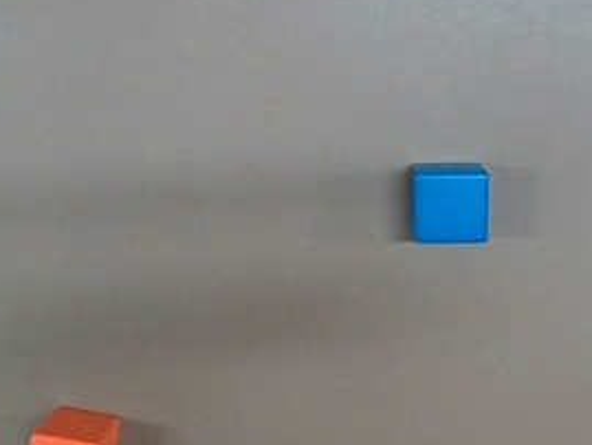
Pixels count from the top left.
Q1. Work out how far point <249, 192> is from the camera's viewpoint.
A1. about 625 mm

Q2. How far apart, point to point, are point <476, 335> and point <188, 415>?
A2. about 226 mm

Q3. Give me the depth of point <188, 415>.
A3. about 663 mm

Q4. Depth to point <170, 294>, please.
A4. about 646 mm

